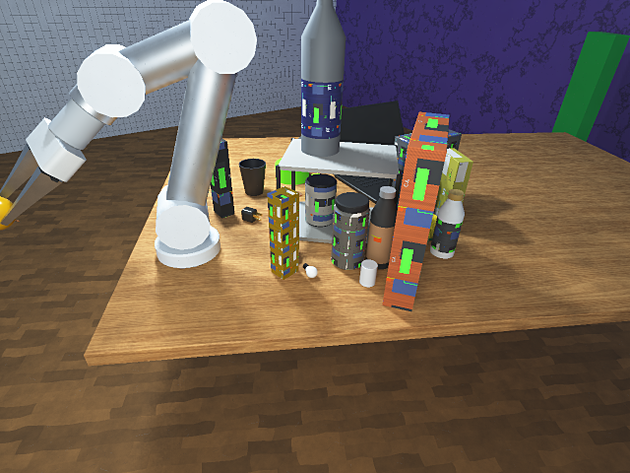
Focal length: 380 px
Question: For the box at pixel (222, 183) and the jar at pixel (349, 230), whose distance to the camera is larger?
Answer: box

Question: For the spot at pixel (201, 15) and the spot at pixel (389, 172), whose distance to the camera is larger?
Answer: spot at pixel (389, 172)

Question: For the spot at pixel (168, 263) and the spot at pixel (511, 371), whose distance to the camera is larger?
Answer: spot at pixel (511, 371)

Question: For the spot at pixel (538, 207) and the cylinder at pixel (368, 273), whose distance to the camera is larger?
Answer: spot at pixel (538, 207)

Question: For the spot at pixel (111, 422) and the spot at pixel (368, 276), whose distance to the camera is larger?
Answer: spot at pixel (111, 422)

